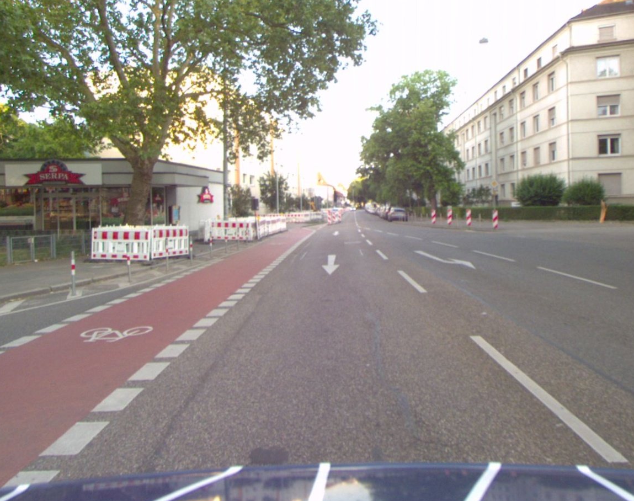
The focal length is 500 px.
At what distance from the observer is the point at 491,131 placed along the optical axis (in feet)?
202

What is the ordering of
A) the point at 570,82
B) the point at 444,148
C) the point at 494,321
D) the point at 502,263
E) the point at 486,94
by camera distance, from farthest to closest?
1. the point at 486,94
2. the point at 444,148
3. the point at 570,82
4. the point at 502,263
5. the point at 494,321

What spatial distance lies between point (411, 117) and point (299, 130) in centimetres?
2678

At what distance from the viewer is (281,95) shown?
753 inches

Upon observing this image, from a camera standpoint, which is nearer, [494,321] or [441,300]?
[494,321]

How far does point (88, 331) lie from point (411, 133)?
4948cm

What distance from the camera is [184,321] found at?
7789mm

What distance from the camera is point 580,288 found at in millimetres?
9753

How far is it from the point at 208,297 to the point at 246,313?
1.91 meters

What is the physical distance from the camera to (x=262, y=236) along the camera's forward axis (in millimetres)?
29244

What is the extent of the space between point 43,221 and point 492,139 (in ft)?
170

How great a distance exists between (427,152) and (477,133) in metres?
19.2

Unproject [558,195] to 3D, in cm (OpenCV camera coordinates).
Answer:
(1801, -418, 3676)

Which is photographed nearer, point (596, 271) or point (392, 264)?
point (596, 271)

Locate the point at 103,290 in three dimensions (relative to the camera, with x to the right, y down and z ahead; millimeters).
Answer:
(-4917, 889, 11832)

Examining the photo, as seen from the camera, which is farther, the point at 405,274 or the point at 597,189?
the point at 597,189

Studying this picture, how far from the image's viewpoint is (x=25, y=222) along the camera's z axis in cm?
2457

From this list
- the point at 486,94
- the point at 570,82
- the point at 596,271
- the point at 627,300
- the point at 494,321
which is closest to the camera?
the point at 494,321

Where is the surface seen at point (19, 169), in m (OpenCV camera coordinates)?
(-13.85, -3.84, 23.44)

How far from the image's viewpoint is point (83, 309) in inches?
369

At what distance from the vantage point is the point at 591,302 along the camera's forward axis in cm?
834

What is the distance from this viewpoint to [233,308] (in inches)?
349

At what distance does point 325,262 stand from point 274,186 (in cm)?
4643
